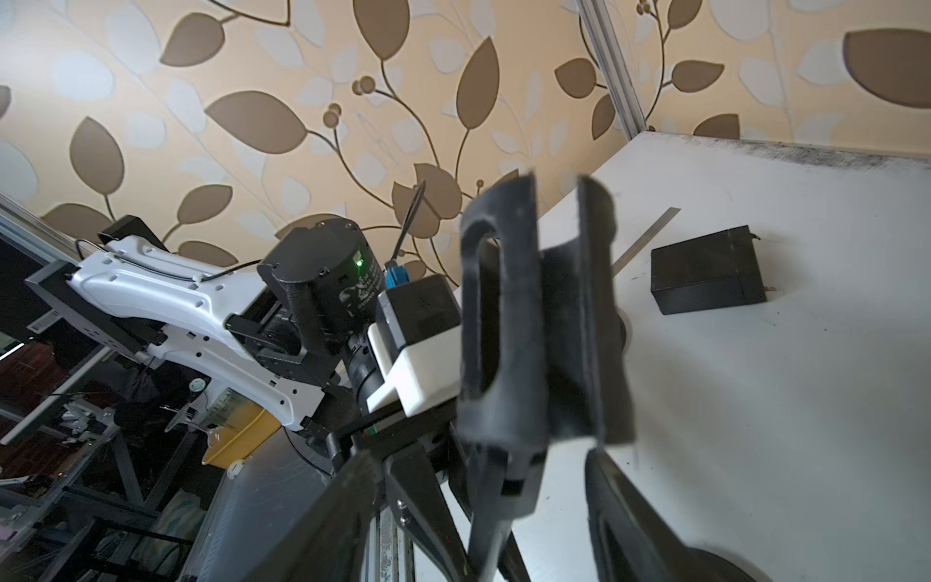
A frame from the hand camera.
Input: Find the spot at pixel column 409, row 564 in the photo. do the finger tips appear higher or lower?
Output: higher
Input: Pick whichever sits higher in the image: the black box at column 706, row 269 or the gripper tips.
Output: the black box at column 706, row 269
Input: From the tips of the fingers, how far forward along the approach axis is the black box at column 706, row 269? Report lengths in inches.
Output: 10.4 in
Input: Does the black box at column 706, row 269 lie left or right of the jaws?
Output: right
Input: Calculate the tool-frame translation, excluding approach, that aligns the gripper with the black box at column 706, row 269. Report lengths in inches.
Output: right by 9.9 in; down by 2.2 in
